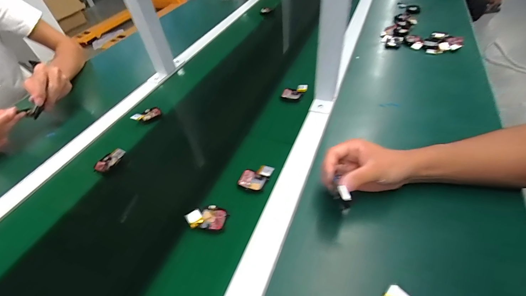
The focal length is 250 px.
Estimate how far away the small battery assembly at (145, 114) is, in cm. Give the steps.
Endpoints: (132, 119), (159, 108)
True size ≈ 6.7 cm
Size in the image = √((159 − 132)² + (119 − 108)²) = 29 px
Depth = focal length × true size ÷ size in the image = 250 × 6.7 ÷ 29 = 57.8 cm
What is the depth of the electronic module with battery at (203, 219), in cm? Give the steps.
Endpoints: (184, 215), (226, 219)
True size ≈ 6.1 cm
Size in the image = √((226 − 184)² + (219 − 215)²) = 42 px
Depth = focal length × true size ÷ size in the image = 250 × 6.1 ÷ 42 = 36.3 cm
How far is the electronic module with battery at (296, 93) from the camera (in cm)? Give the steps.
Endpoints: (280, 96), (307, 89)
True size ≈ 6.2 cm
Size in the image = √((307 − 280)² + (96 − 89)²) = 28 px
Depth = focal length × true size ÷ size in the image = 250 × 6.2 ÷ 28 = 55.4 cm
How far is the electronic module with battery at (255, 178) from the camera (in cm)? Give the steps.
Endpoints: (263, 165), (249, 189)
True size ≈ 4.8 cm
Size in the image = √((263 − 249)² + (189 − 165)²) = 28 px
Depth = focal length × true size ÷ size in the image = 250 × 4.8 ÷ 28 = 42.9 cm
